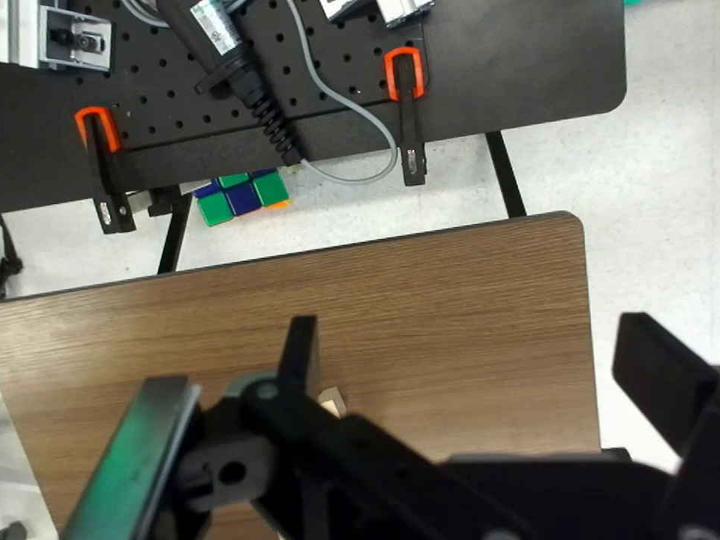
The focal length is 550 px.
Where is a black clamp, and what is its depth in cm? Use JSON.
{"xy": [403, 58], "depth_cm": 44.2}
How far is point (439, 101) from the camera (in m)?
0.466
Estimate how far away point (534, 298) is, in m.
0.523
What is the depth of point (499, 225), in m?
0.504
